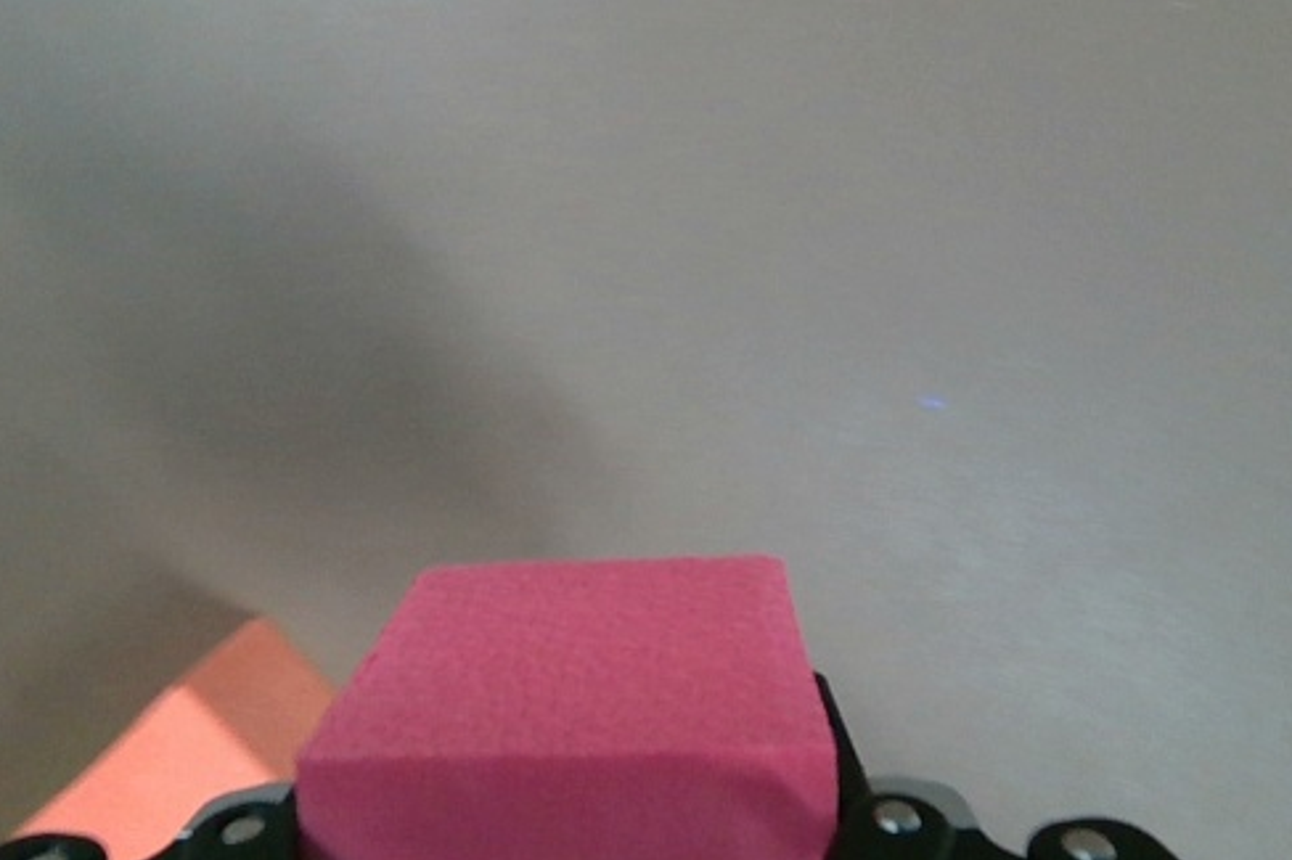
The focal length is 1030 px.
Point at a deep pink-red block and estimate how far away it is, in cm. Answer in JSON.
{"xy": [567, 771], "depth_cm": 11.0}
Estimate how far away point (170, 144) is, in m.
0.308
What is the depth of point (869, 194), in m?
0.315
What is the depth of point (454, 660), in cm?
13.3
